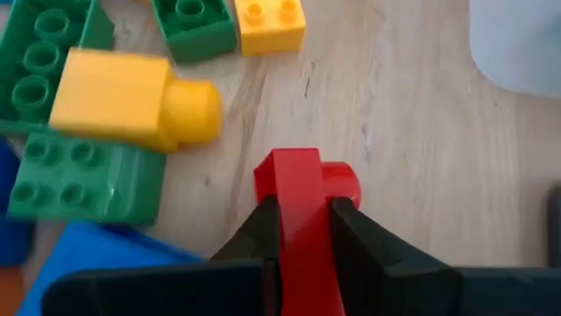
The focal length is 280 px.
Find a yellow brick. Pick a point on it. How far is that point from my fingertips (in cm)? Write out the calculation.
Where the fingertips would meet: pixel (309, 207), depth ~ 10.9 cm
Yellow brick: pixel (132, 110), depth ~ 10.1 cm
Ahead = object depth - fingertip depth = 10.1 - 10.9 = -0.8 cm
Right of the fingertips ~ -6.4 cm
Down from the fingertips ~ -3.6 cm
Distance = sqrt(ahead**2 + right**2 + down**2) = sqrt((-0.8)**2 + (-6.4)**2 + (-3.6)**2) = 7.4 cm
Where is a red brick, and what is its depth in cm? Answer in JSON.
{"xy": [303, 189], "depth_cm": 9.7}
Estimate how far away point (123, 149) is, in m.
0.104
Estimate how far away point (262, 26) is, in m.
0.128
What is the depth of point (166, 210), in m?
0.122
